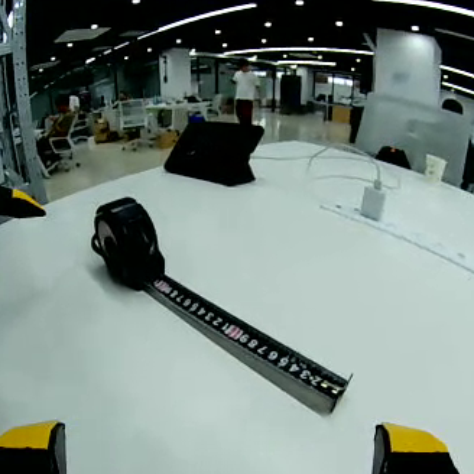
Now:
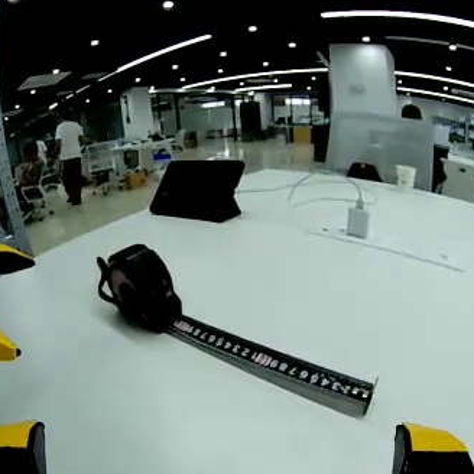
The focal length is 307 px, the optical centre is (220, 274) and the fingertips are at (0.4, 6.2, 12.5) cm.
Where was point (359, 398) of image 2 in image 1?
[327, 392]
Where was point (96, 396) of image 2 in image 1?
[62, 347]
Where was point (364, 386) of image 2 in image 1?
[336, 380]
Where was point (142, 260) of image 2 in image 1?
[127, 214]
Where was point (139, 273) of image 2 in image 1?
[123, 227]
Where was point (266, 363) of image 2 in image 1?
[236, 337]
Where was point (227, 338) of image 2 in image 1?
[202, 305]
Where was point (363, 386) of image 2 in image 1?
[335, 381]
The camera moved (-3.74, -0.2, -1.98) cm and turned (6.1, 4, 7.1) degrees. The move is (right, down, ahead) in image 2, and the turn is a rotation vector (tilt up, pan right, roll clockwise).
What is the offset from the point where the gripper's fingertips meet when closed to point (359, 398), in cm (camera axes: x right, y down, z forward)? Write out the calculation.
Match in image 1: (327, 392)
Lens distortion: too large to triangulate
Estimated depth ≈ 21.1 cm
Right of the camera ≈ 10.9 cm
Down from the camera ≈ 9.8 cm
Offset = (right, down, depth) - fingertips = (10.9, 9.8, 21.1) - (0.4, 6.2, 12.5) = (10.5, 3.6, 8.6) cm
Between the fingers? no
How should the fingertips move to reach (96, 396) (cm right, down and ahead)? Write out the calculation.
Match in image 1: (62, 347)
Lens distortion: too large to triangulate
Estimated depth ≈ 25.1 cm
Right of the camera ≈ -11.5 cm
Down from the camera ≈ 11.3 cm
Offset = (right, down, depth) - fingertips = (-11.5, 11.3, 25.1) - (0.4, 6.2, 12.5) = (-11.9, 5.1, 12.6) cm
Between the fingers? no
